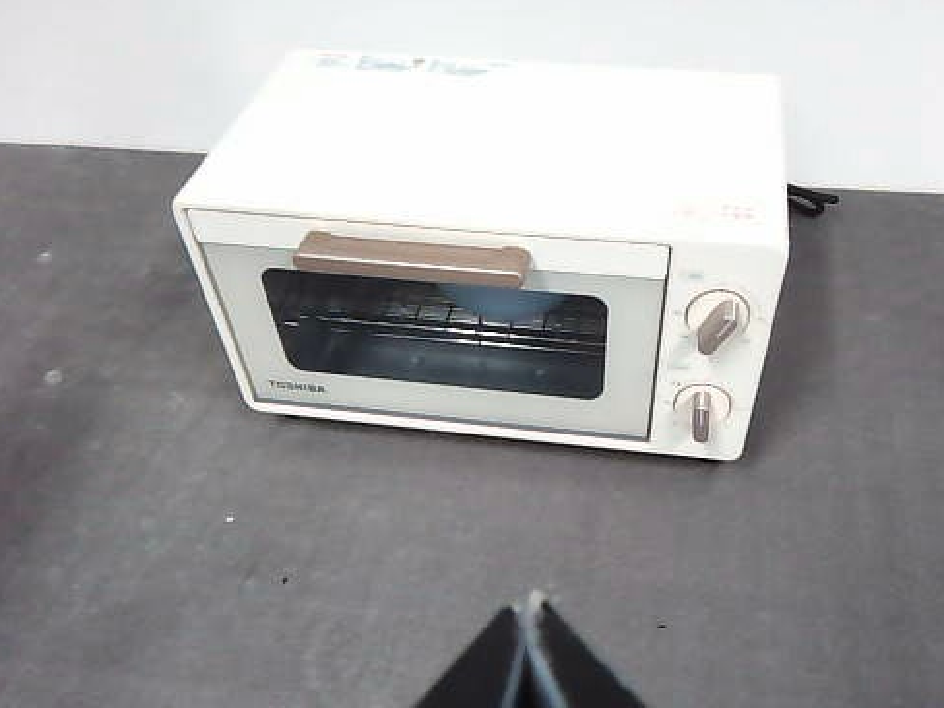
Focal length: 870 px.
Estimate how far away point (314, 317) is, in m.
0.572
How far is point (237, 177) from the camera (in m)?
0.527
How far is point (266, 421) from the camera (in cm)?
66.8
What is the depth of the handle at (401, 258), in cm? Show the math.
Real size ≈ 13.3 cm
Opposite edges: (296, 250), (527, 269)
Apparent size = √((527 − 296)² + (269 − 250)²) = 232 px
Depth = focal length × real size / apparent size = 870 × 13.3 / 232 = 49.9 cm
